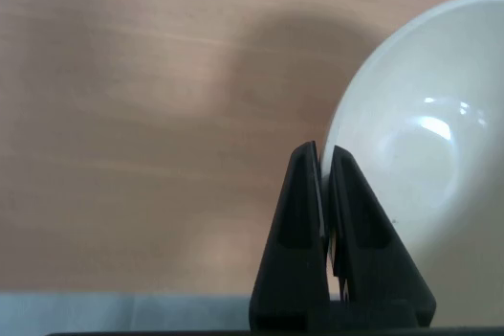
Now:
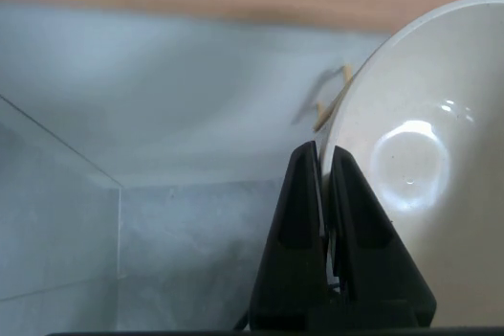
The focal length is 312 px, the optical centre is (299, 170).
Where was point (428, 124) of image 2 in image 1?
moved
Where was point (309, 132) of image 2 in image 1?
hidden
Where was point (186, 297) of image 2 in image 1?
out of view
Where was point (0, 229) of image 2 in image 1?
out of view
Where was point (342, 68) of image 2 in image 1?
hidden
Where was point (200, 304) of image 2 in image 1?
out of view
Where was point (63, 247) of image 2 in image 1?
out of view
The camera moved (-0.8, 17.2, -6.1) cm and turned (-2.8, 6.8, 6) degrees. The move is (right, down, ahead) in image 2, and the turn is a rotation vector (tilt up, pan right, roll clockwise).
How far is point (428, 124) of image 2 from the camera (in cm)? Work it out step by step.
Same point in image 1: it moved, so can't triangulate
Estimated depth ≈ 17.2 cm
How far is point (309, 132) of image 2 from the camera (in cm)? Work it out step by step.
Same point in image 1: hidden, so can't triangulate
Estimated depth ≈ 52.4 cm
